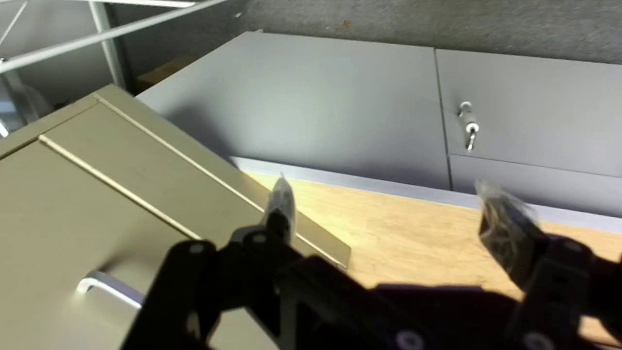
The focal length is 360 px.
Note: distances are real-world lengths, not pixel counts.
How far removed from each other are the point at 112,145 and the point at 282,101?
1.191 ft

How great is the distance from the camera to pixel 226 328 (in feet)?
1.125

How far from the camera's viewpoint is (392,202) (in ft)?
1.516

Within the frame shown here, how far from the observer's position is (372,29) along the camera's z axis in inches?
50.55

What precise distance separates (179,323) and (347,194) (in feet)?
1.304

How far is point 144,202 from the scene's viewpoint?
381mm

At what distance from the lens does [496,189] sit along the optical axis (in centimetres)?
50.6

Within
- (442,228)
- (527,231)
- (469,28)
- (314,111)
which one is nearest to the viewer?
(527,231)

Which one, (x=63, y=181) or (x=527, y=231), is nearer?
(x=527, y=231)

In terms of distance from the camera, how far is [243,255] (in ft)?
0.368

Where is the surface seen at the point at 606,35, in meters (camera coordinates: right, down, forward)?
(0.921, -0.439, 1.125)

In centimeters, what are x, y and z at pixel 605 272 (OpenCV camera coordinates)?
(9.0, 3.0, 11.1)

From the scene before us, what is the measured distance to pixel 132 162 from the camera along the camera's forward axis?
1.326 ft

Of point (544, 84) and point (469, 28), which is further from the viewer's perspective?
point (469, 28)

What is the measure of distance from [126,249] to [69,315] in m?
0.072

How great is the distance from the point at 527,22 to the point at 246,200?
1169mm

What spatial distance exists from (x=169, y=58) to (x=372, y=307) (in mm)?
1691

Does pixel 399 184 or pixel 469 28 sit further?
pixel 469 28

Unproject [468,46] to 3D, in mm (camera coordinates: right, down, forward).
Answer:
(533, -444, 1238)

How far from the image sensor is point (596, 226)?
42.8 cm

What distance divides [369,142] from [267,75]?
0.345 m

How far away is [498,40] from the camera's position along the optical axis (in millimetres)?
1205

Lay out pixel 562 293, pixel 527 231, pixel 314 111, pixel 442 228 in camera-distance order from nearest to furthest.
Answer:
pixel 562 293 < pixel 527 231 < pixel 442 228 < pixel 314 111
